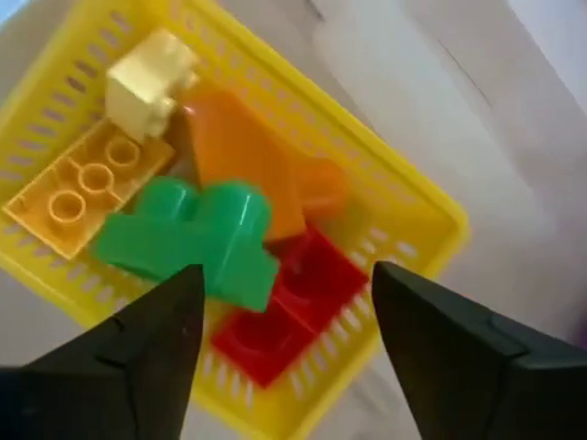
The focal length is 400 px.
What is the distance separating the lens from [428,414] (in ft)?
0.272

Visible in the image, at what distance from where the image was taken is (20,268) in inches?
5.11

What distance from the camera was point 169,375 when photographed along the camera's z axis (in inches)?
2.90

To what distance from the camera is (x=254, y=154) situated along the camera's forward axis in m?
0.156

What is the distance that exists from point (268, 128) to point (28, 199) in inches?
3.73

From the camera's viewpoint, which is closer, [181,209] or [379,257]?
[181,209]

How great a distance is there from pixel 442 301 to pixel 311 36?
0.489 feet

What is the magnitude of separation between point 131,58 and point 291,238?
89 millimetres

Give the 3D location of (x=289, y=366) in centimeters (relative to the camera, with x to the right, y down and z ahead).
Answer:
(-0.2, 5.8, 15.9)

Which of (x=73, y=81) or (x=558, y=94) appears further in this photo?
(x=558, y=94)

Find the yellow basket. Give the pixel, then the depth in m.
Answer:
(407, 209), 0.163 m

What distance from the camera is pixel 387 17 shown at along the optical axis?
193 millimetres

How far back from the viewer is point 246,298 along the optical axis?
138 millimetres

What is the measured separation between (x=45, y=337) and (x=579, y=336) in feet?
0.903

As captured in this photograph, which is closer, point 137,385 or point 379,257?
point 137,385

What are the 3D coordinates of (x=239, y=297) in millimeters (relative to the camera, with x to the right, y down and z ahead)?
(-19, 26, 135)

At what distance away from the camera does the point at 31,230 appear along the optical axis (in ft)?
0.455

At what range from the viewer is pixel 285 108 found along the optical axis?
0.150 meters
